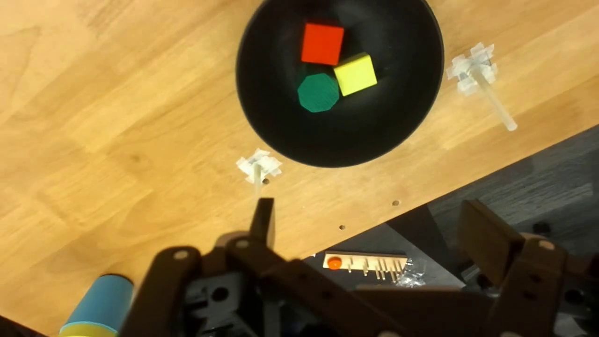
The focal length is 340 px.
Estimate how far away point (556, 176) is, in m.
1.44
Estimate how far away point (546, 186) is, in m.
1.48
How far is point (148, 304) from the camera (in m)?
0.09
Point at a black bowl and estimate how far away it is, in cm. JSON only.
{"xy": [339, 137], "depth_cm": 35.4}
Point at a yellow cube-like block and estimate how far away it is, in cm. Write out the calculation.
Location: (354, 70)
Edge pixels: (337, 80), (373, 67)
Apparent size = √((373 − 337)² + (80 − 67)²) = 38 px
True size ≈ 3.4 cm
Distance from the camera = focal length × true size / apparent size = 340 × 3.4 / 38 = 30.4 cm
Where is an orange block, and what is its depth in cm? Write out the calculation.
Location: (323, 36)
Edge pixels: (303, 42), (340, 47)
Apparent size = √((340 − 303)² + (47 − 42)²) = 37 px
True size ≈ 3.3 cm
Distance from the camera = focal length × true size / apparent size = 340 × 3.3 / 37 = 30.3 cm
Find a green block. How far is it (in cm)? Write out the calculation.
Location: (319, 87)
Edge pixels: (298, 96), (338, 88)
Apparent size = √((338 − 298)² + (96 − 88)²) = 41 px
True size ≈ 3.7 cm
Distance from the camera = focal length × true size / apparent size = 340 × 3.7 / 41 = 30.7 cm
